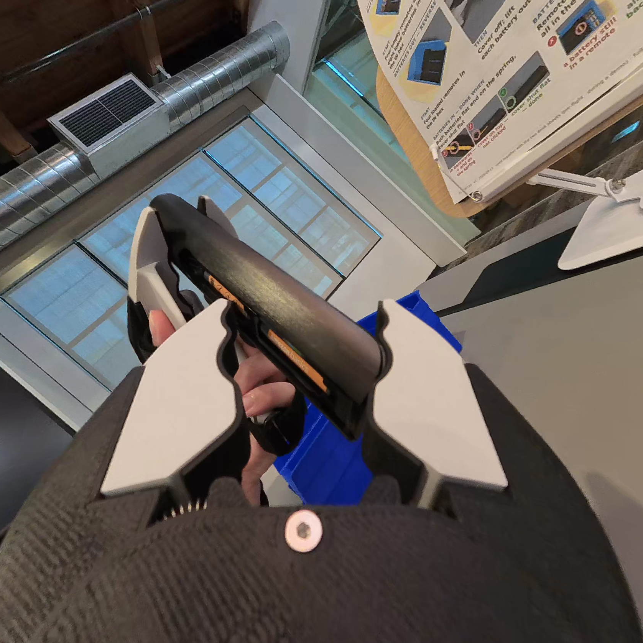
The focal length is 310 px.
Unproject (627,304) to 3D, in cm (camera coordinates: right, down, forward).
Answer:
(26.1, -1.5, 27.7)

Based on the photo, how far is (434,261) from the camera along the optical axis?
3632mm

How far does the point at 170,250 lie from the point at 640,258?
40.6 centimetres

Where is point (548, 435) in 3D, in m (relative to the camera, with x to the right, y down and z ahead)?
(0.173, 0.088, 0.247)

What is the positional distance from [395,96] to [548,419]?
1.350 ft

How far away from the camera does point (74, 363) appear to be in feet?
7.995

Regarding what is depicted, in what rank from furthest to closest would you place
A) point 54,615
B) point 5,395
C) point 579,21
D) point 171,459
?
point 5,395 → point 579,21 → point 171,459 → point 54,615

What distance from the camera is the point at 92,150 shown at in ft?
6.462

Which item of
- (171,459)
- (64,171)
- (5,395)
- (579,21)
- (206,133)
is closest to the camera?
(171,459)

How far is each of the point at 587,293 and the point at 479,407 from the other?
1.112 feet

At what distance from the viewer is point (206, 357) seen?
0.302 ft

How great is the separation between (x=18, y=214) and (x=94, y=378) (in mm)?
1292

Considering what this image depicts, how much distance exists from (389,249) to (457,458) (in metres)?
3.629

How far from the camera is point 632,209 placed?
0.357 m

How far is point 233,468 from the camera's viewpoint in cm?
7.4

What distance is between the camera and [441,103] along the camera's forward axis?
356 mm

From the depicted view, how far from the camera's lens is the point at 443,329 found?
0.428m

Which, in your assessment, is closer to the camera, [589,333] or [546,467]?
[546,467]

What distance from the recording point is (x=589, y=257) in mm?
354

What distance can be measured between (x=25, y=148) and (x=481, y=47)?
3.061 metres

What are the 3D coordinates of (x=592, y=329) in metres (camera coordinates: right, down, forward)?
(0.240, 0.007, 0.287)

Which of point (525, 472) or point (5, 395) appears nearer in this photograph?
point (525, 472)

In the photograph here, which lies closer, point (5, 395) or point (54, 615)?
point (54, 615)
